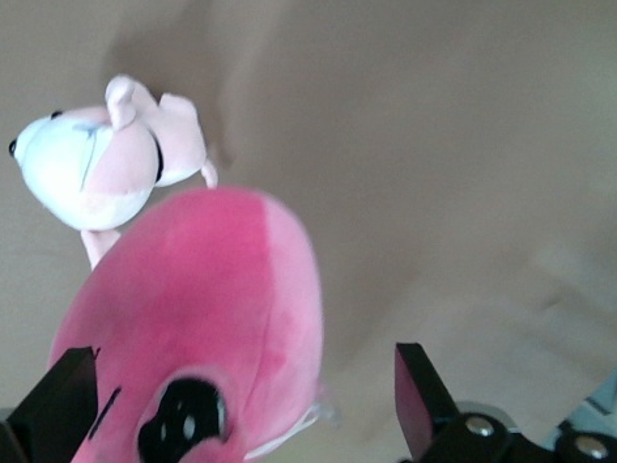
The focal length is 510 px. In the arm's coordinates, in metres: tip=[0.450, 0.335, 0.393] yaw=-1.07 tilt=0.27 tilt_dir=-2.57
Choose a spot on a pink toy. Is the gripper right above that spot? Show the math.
Pink toy: pixel (199, 313)
Going straight down, the gripper lands at: (247, 300)
Offset right in the picture ≈ -0.018 m
Offset up in the picture ≈ -0.002 m
Picture right, in the arm's axes = (cos(yaw), sin(yaw)) = (cos(-1.07), sin(-1.07)) = (0.480, -0.877)
Picture up, in the arm's axes = (-sin(yaw), cos(yaw)) = (0.877, 0.480)
Move = offset right × picture right + offset up × picture up = -0.018 × (0.480, -0.877) + (-0.002) × (0.877, 0.480) = (-0.010, 0.015) m
Goal = tip + move = (0.450, 0.335) + (-0.010, 0.015) = (0.440, 0.350) m
Length of the move = √((-0.010)² + 0.015²) = 0.018 m
Lined up (within 0.02 m)? 0.018 < 0.02, so yes
